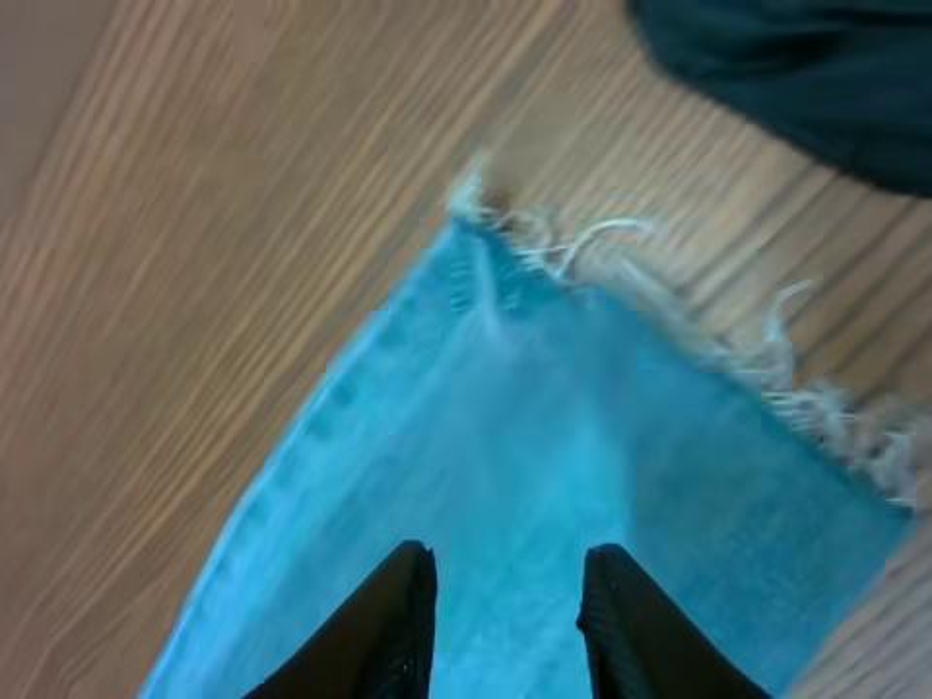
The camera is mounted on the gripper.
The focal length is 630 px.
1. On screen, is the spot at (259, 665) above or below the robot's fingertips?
below
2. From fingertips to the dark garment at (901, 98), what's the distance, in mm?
146
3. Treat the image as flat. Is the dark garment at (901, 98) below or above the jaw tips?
above
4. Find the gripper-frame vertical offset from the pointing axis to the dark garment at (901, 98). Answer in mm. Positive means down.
-63
